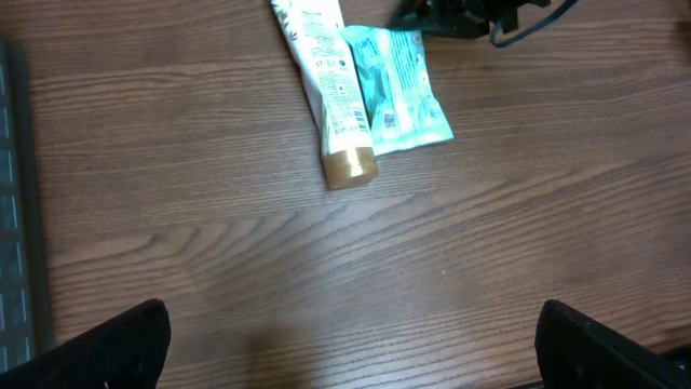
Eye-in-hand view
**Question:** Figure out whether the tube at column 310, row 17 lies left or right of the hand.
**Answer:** left

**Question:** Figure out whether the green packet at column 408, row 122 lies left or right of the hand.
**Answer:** right

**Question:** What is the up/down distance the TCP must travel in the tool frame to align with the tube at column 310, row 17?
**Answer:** up: 7.8 centimeters

